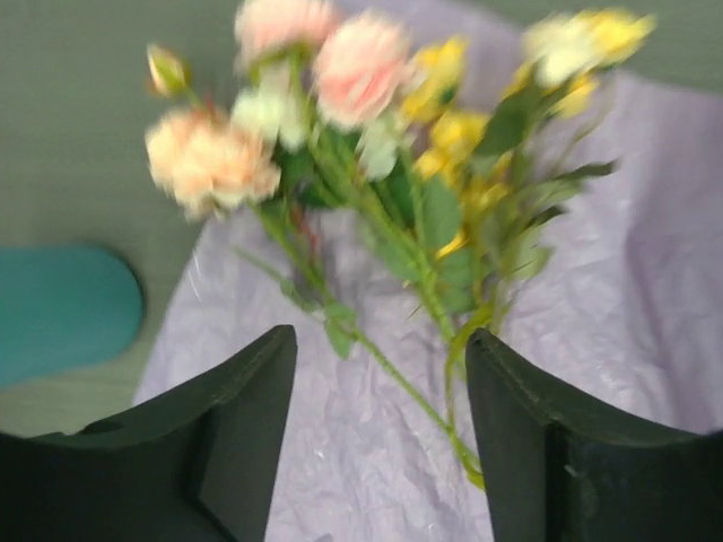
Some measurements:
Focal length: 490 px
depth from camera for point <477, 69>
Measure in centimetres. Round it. Its depth is about 38 cm.
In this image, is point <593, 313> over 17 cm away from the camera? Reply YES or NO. YES
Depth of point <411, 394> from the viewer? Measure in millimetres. Maybe 385 mm.
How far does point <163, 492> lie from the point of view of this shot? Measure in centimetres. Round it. Depth: 6 cm.
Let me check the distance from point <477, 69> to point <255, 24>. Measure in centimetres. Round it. ~17 cm
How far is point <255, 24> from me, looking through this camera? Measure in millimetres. Somewhere near 308 mm.
